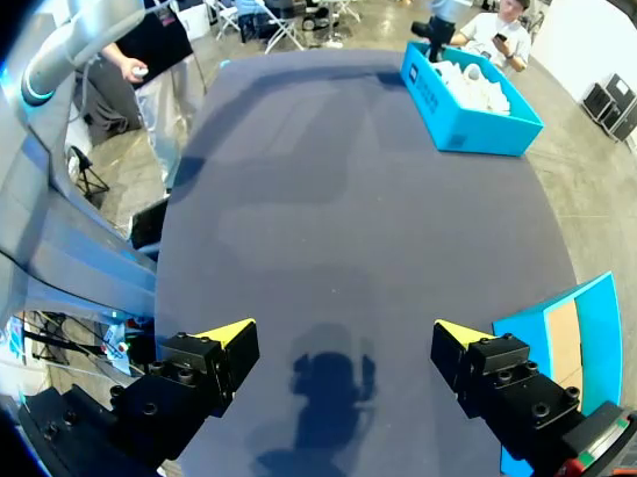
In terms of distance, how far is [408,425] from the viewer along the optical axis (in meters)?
0.300

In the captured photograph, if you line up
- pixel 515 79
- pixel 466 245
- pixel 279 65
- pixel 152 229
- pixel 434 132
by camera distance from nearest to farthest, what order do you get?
pixel 466 245 → pixel 434 132 → pixel 279 65 → pixel 152 229 → pixel 515 79

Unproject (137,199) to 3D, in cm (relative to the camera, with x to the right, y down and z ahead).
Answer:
(-138.9, -28.8, 147.5)

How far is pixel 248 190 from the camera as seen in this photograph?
1.598 ft

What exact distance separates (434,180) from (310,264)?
1.043ft

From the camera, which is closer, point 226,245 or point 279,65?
point 226,245

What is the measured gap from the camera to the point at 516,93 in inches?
17.11

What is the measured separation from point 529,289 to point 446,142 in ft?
1.273

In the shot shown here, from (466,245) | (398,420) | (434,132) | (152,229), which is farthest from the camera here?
(152,229)

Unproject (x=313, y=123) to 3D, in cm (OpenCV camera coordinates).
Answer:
(-1.8, -28.2, 55.7)

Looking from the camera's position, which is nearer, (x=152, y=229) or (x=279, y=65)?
(x=279, y=65)

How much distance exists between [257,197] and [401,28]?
13.155 ft

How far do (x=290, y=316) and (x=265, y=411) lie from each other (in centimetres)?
17.6

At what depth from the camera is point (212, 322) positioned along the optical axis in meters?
0.388

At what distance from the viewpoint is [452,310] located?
372 millimetres

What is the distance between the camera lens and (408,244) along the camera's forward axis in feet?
1.397

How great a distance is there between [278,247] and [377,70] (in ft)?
2.221

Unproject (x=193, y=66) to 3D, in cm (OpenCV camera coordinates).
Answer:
(-66.5, -85.4, 89.3)

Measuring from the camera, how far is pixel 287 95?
61.3 centimetres

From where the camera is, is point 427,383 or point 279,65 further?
point 279,65

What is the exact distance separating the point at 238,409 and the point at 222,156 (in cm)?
53.2

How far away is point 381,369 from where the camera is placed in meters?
0.345

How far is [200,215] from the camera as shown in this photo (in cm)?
47.3
